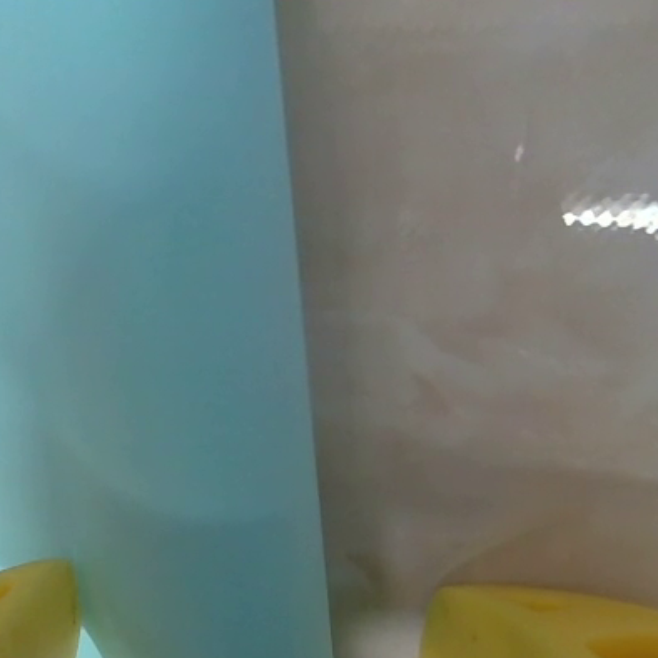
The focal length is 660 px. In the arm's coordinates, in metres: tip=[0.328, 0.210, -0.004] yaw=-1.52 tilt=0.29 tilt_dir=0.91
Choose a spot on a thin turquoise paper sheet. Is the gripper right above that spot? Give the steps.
Thin turquoise paper sheet: at (10, 206)
Spot straight below the gripper: (270, 590)
Gap right in the image: about -0.028 m
Gap up in the image: about 0.054 m
Image right, in the arm's axes = (cos(yaw), sin(yaw)) = (cos(-1.52), sin(-1.52)) = (0.051, -0.999)
Image up, in the arm's axes = (-sin(yaw), cos(yaw)) = (0.999, 0.051)
Move = gap right * image right + gap up * image up = -0.028 * (0.051, -0.999) + 0.054 * (0.999, 0.051) = (0.053, 0.031) m
Target = tip + move = (0.328, 0.210) + (0.053, 0.031) = (0.381, 0.241) m
Distance to move = sqrt(0.053^2 + 0.031^2) = 0.061 m
Lined up (within 0.02 m)? 0.061 >= 0.02, so no
